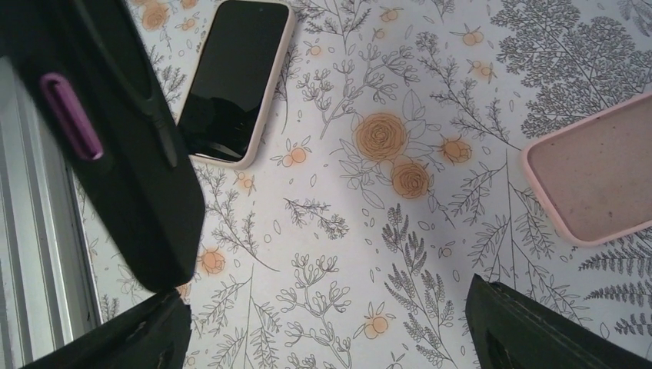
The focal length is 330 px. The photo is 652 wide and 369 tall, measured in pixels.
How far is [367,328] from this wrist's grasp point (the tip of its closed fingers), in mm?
148

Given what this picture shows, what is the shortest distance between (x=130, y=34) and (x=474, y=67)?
0.762 ft

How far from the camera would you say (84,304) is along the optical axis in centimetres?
27.2

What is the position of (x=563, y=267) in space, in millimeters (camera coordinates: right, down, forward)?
(153, 52, 212)

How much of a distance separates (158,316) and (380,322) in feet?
0.58

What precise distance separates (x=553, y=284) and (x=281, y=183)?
0.20 meters

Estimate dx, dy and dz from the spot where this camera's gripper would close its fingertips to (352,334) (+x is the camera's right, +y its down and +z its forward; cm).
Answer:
(1.5, 6.8, 13.2)

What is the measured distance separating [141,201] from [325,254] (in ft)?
0.57

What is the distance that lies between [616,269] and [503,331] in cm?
18.7

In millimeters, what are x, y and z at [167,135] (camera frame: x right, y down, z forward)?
(-55, -18, 114)

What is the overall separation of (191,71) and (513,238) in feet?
0.98

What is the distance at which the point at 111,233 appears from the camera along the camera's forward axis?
3.13 inches

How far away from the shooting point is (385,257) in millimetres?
234

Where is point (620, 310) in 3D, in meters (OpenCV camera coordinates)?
(0.180, 0.076, 0.201)

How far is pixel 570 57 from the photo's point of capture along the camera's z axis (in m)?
0.24

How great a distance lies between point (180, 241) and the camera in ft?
0.31

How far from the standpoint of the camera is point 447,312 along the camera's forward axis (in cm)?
21.9

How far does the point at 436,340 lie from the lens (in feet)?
0.71

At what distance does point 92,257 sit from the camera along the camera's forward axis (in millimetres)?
280

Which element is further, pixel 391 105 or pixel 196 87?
pixel 196 87

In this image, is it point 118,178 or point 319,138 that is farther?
point 319,138

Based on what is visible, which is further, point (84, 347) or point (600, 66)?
point (600, 66)

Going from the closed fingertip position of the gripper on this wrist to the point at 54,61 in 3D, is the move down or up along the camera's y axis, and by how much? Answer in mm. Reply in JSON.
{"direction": "up", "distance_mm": 60}

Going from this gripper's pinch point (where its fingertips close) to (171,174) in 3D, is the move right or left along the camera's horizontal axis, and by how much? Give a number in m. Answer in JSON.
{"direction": "left", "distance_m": 0.051}

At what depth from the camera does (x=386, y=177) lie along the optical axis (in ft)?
0.81
